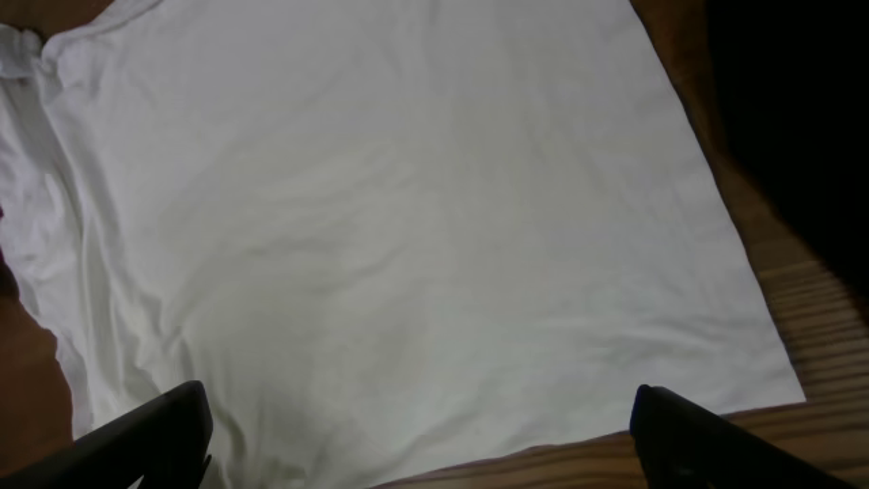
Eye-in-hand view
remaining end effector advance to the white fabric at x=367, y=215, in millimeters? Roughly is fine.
242 mm.

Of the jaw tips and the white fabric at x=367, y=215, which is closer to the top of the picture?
The white fabric at x=367, y=215.

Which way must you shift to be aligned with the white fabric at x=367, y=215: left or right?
Left.

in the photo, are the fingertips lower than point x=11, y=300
Yes.

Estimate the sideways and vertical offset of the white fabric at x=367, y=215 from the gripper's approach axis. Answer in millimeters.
50 mm to the left and 49 mm down.

